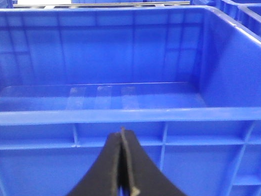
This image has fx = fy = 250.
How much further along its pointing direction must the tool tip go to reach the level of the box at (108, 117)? About 6.0 centimetres.
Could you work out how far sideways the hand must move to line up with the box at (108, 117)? Left 0.9 centimetres.
